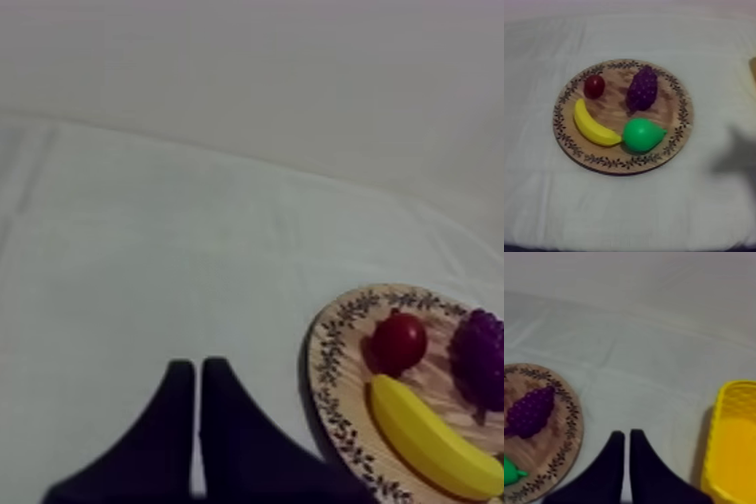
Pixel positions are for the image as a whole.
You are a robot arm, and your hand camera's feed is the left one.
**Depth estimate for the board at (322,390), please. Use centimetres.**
Approximately 38.3 centimetres.

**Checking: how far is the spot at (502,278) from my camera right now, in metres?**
Approximately 0.687 metres.

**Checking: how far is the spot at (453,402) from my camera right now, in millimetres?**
Approximately 434 millimetres.

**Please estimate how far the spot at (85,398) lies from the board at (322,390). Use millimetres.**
Approximately 175 millimetres.

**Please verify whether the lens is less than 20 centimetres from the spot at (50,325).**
No.

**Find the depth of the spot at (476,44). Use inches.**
Approximately 26.5 inches.

